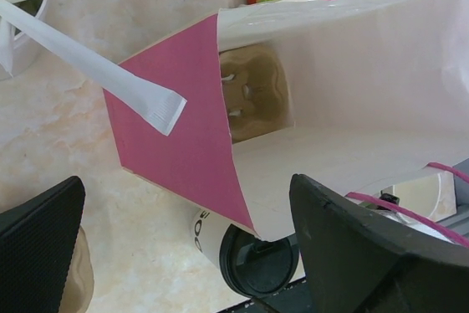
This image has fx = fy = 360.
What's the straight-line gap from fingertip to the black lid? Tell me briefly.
238 millimetres away.
